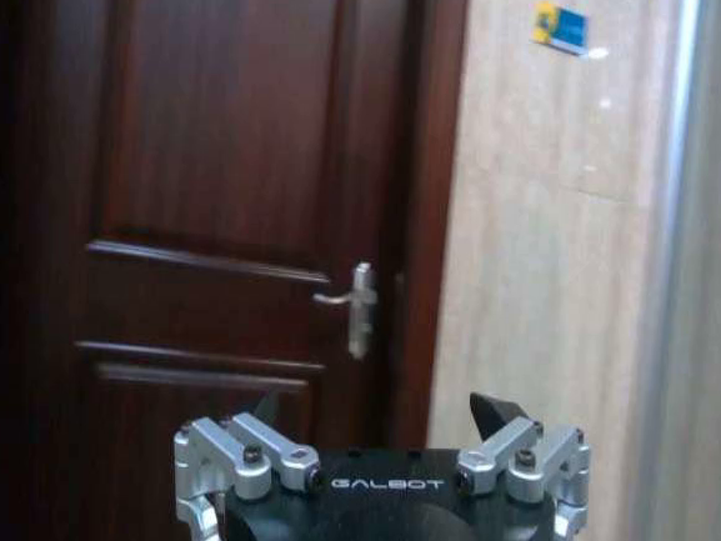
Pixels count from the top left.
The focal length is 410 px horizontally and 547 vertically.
What depth does the camera see the surface at x=185, y=146 at, in cm? Answer in JSON. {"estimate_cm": 75.0}
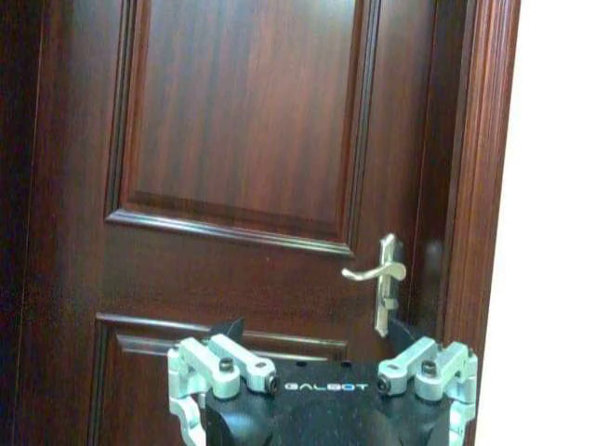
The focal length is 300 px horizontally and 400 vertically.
What depth does the camera see the surface at x=112, y=390 at, in cm? Answer in JSON. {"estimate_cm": 54.1}
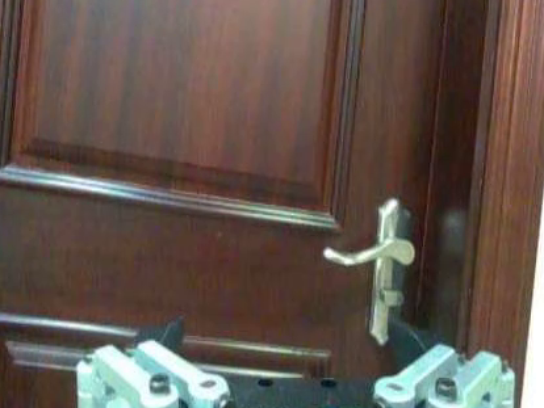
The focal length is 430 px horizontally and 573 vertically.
What depth does the camera see the surface at x=425, y=20 at, in cm? Answer in JSON. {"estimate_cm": 58.0}
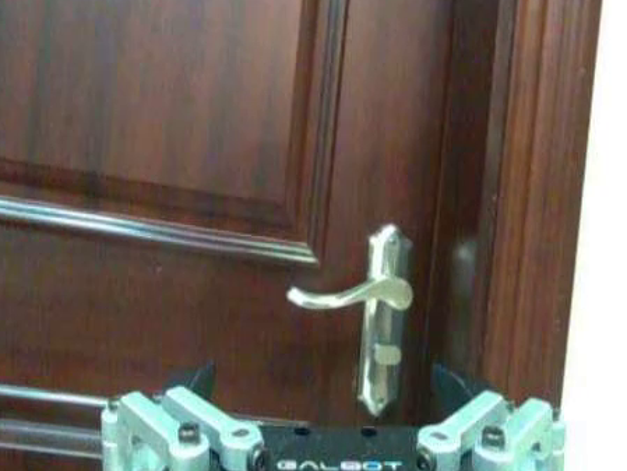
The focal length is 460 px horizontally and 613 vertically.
What depth does the camera see the surface at x=320, y=168 at, in cm? Answer in JSON. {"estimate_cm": 47.5}
